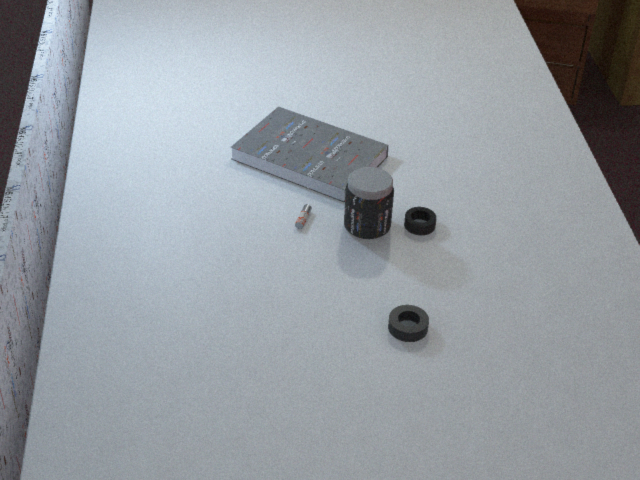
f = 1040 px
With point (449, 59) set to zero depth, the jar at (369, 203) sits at -0.50 m.
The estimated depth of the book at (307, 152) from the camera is 1.79 m.
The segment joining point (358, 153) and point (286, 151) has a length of 0.12 m.
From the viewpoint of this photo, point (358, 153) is 1.80 m away.
